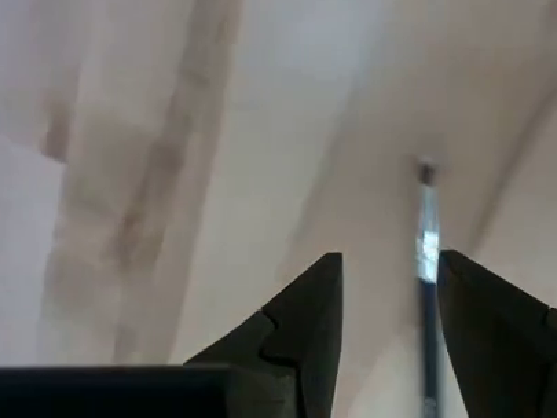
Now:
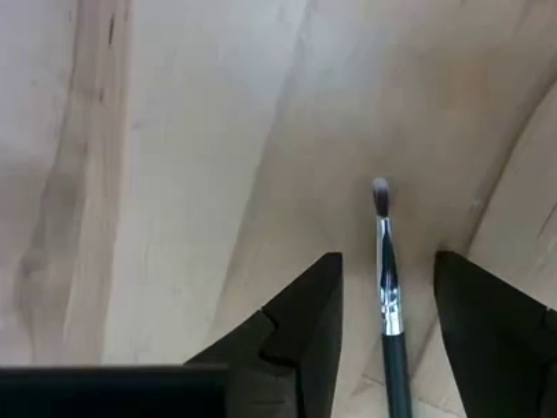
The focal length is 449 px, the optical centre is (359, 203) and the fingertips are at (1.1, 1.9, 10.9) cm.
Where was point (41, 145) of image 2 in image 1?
[152, 119]
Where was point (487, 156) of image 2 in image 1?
[507, 143]
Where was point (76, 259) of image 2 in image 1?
[169, 215]
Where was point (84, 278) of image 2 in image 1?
[175, 231]
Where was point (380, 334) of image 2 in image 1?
[418, 278]
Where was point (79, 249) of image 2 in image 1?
[172, 207]
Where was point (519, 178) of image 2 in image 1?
[531, 161]
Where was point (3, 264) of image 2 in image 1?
[110, 215]
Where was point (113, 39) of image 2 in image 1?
[220, 38]
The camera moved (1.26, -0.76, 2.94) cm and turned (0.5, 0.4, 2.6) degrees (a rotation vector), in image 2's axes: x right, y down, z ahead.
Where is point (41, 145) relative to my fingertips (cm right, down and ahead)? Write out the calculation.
Match in image 1: (152, 119)
Lens distortion: small
With the camera's turn undone = (152, 119) rotated by (-0.5, -0.4, -2.6) degrees = (145, 132)
Parallax in x = 145 - 41 = 104 px
Pixels from centre = 145 - 359 = -214 px
Depth = (focal length * move right - pixels from centre * move ahead) / parallax = (449 * 1.26 - (-214) * 2.94) / 104 = (565.74 - (-629.16)) / 104 = 1194.9 / 104 = 11.5 cm
Right of the camera = (x - centre x) * depth / focal length = (41 - 359) * 11.5 / 449 = -8.1 cm
Down from the camera = (y - centre y) * depth / focal length = (145 - 203) * 11.5 / 449 = -1.5 cm
From the fingertips = (right, down, depth) - fingertips = (-8.1, -1.5, 11.5) - (1.1, 1.9, 10.9) = (-9.2, -3.4, 0.6) cm
Between the fingers? no
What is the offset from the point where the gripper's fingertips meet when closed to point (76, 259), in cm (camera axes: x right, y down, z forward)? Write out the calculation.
Match in image 1: (169, 215)
Lens distortion: small
With the camera's turn undone = (169, 215) rotated by (-0.5, -0.4, -2.6) degrees = (166, 228)
Parallax in x = 166 - 76 = 90 px
Pixels from centre = 166 - 359 = -193 px
Depth = (focal length * move right - pixels from centre * move ahead) / parallax = (449 * 1.26 - (-193) * 2.94) / 90 = (565.74 - (-567.42)) / 90 = 1133.16 / 90 = 12.6 cm
Right of the camera = (x - centre x) * depth / focal length = (76 - 359) * 12.6 / 449 = -7.9 cm
Down from the camera = (y - centre y) * depth / focal length = (259 - 203) * 12.6 / 449 = 1.6 cm
From the fingertips = (right, down, depth) - fingertips = (-7.9, 1.6, 12.6) - (1.1, 1.9, 10.9) = (-9.0, -0.3, 1.7) cm
Between the fingers? no
